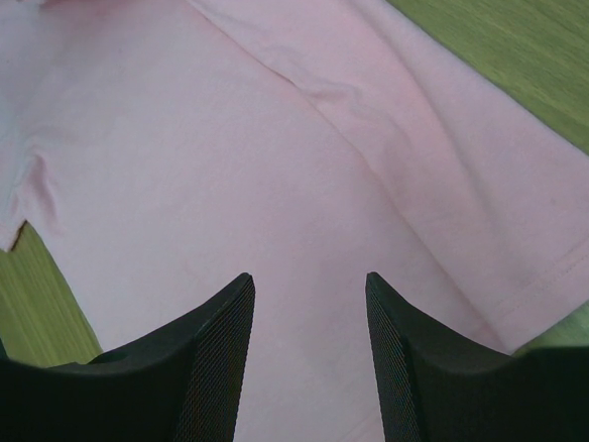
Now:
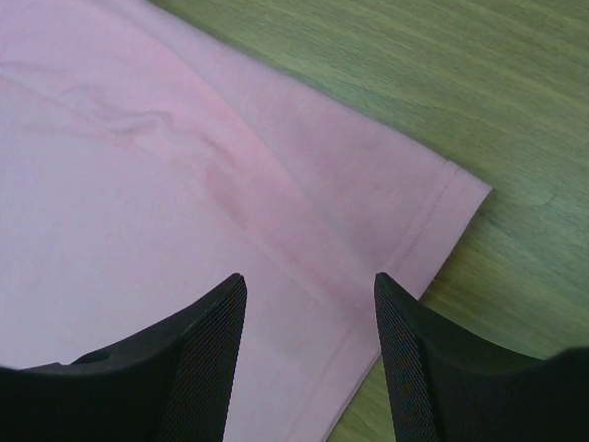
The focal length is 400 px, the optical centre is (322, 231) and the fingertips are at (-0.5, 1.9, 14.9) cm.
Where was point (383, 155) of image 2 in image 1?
[569, 174]
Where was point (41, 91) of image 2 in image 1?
[242, 44]
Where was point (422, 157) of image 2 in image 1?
out of view
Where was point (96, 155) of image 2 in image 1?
[274, 109]
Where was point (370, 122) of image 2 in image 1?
[564, 142]
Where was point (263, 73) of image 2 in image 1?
[471, 74]
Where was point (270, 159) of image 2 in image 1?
[447, 152]
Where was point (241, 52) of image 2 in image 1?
[452, 53]
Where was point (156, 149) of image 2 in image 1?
[336, 117]
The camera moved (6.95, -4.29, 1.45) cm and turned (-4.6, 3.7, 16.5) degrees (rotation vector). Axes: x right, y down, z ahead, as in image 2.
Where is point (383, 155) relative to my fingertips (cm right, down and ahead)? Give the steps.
Match in image 1: (569, 174)
Lens distortion: small
Without the rotation = (569, 174) rotated by (4.6, -3.7, -16.5) degrees = (510, 80)
Shift in x = 510 - 383 = 127 px
Pixels from centre = 510 - 322 = 188 px
Depth = (focal length * move right - pixels from centre * move ahead) / shift = (400 * 6.95 - 188 * 1.45) / 127 = (2780 - 272.6) / 127 = 2507.4 / 127 = 19.7 cm
Right of the camera = (x - centre x) * depth / focal length = (383 - 322) * 19.7 / 400 = 3.0 cm
Down from the camera = (y - centre y) * depth / focal length = (155 - 231) * 19.7 / 400 = -3.7 cm
From the fingertips = (right, down, depth) - fingertips = (3.0, -3.7, 19.7) - (-0.5, 1.9, 14.9) = (3.5, -5.6, 4.8) cm
Between the fingers? no
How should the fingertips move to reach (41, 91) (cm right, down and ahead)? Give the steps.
Match in image 1: (242, 44)
Lens distortion: small
Without the rotation = (242, 44) rotated by (4.6, -3.7, -16.5) degrees = (153, 36)
Shift in x = 153 - 41 = 112 px
Pixels from centre = 153 - 322 = -169 px
Depth = (focal length * move right - pixels from centre * move ahead) / shift = (400 * 6.95 - (-169) * 1.45) / 112 = (2780 - (-245.05)) / 112 = 3025.05 / 112 = 27.0 cm
Right of the camera: about -19.3 cm
Down from the camera: about -9.6 cm
From the fingertips = (right, down, depth) - fingertips = (-19.3, -9.6, 27.0) - (-0.5, 1.9, 14.9) = (-18.8, -11.5, 12.1) cm
Between the fingers? no
